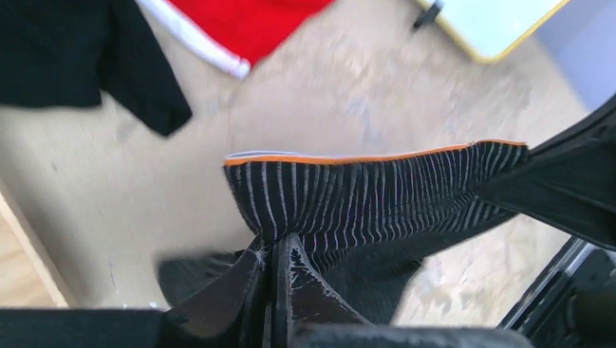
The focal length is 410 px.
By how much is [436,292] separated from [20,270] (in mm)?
371

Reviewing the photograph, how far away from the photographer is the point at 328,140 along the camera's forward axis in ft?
1.393

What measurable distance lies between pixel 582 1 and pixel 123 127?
60.8 centimetres

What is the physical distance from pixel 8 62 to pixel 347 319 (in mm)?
362

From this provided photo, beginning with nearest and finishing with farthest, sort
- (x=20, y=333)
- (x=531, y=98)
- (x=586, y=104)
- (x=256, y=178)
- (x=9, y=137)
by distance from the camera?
(x=20, y=333), (x=256, y=178), (x=9, y=137), (x=531, y=98), (x=586, y=104)

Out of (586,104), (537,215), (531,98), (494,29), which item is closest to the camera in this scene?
(537,215)

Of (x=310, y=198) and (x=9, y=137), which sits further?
(x=9, y=137)

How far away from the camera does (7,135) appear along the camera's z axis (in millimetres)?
317

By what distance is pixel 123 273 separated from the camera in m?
0.322

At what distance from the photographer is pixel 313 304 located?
83 millimetres

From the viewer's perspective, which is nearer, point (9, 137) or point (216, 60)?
point (9, 137)

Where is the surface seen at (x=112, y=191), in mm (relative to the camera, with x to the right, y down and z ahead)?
(-163, 14, 335)

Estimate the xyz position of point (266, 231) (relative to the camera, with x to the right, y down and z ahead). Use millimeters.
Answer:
(-15, 21, 145)

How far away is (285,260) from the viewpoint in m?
0.115

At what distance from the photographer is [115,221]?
33.0 cm

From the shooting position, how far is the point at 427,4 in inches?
19.58

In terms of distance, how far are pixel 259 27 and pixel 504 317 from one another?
0.409m

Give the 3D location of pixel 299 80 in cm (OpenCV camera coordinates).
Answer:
(-0.9, -9.9, 43.1)

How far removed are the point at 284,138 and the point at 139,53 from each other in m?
0.152

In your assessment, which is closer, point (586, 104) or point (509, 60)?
point (509, 60)

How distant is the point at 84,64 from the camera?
0.325 metres

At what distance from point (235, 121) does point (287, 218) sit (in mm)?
259

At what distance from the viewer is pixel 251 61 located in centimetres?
40.7
